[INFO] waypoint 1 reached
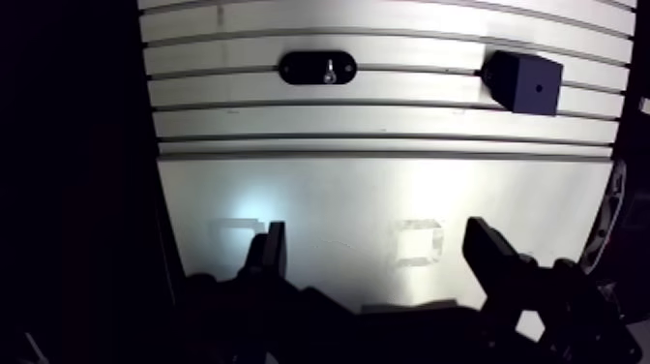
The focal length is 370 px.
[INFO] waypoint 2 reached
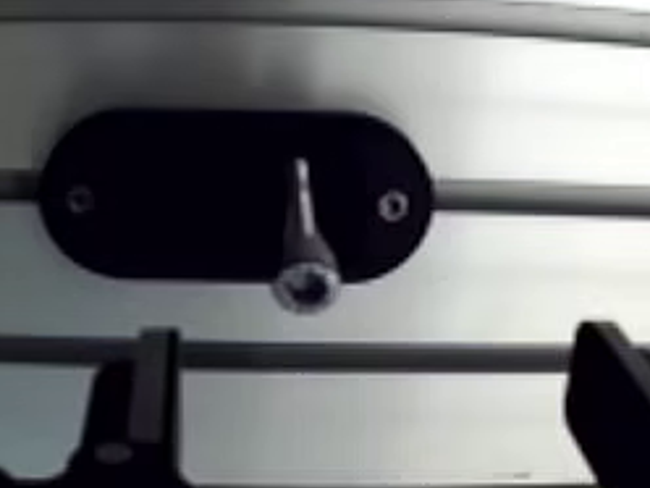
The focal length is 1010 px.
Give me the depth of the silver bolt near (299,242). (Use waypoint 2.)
227 millimetres.

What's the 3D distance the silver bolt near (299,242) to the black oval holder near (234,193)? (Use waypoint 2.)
35 millimetres.

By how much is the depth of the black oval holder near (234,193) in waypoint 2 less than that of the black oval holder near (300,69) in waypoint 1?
217 millimetres.

